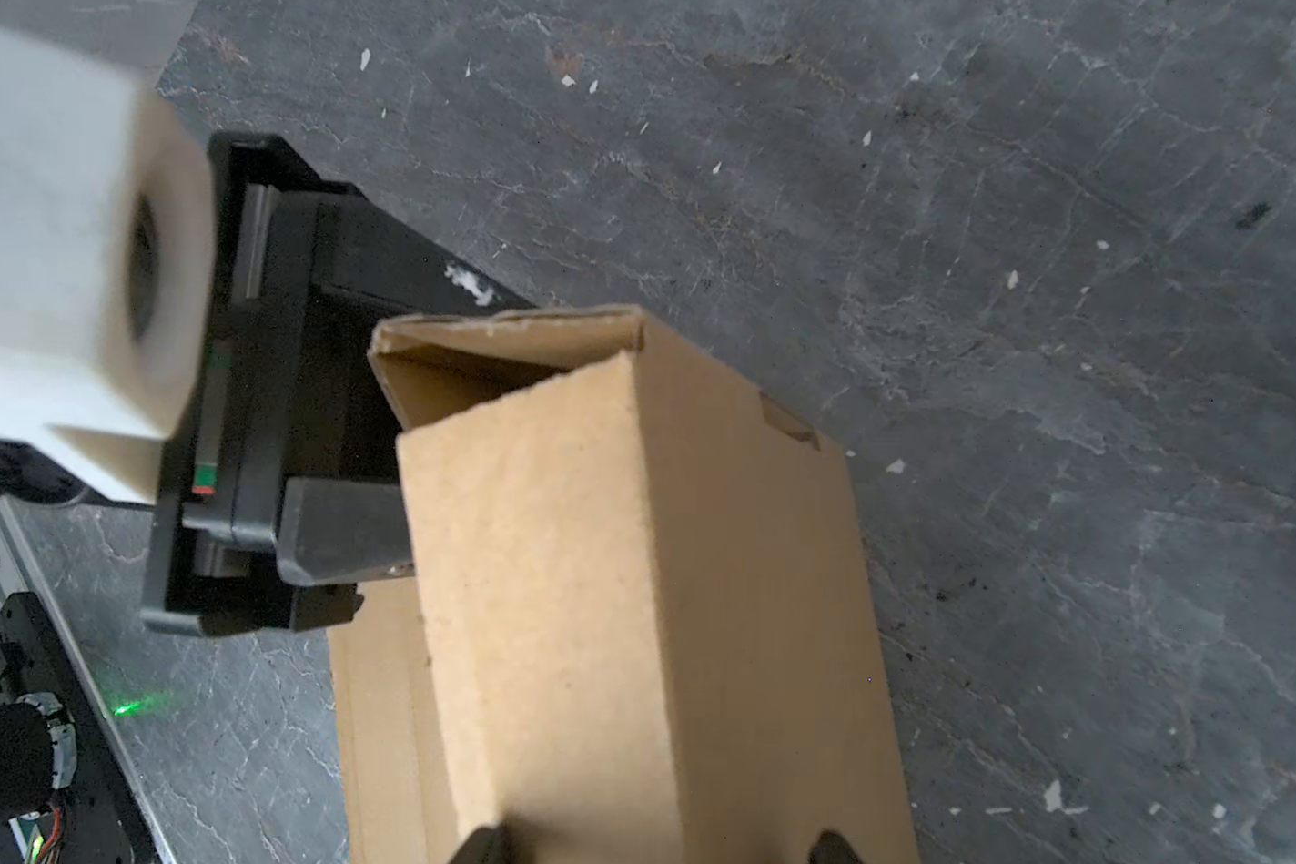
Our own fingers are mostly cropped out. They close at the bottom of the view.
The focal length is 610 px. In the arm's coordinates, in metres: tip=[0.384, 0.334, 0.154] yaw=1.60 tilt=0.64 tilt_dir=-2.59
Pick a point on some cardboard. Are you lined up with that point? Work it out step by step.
Cardboard: at (658, 695)
Where the gripper would land if it went straight down: (654, 858)
Error right in the image ~ 0.006 m
Error up in the image ~ 0.027 m
Image right, in the arm's axes = (cos(yaw), sin(yaw)) = (cos(1.60), sin(1.60)) = (-0.029, 1.000)
Image up, in the arm's axes = (-sin(yaw), cos(yaw)) = (-1.000, -0.029)
Move = error right * image right + error up * image up = 0.006 * (-0.029, 1.000) + 0.027 * (-1.000, -0.029) = (-0.027, 0.005) m
New position = tip + move = (0.384, 0.334) + (-0.027, 0.005) = (0.357, 0.339) m
Length of the move = sqrt((-0.027)**2 + 0.005**2) = 0.027 m
Lined up (within 0.02 m)? 0.027 >= 0.02, so no
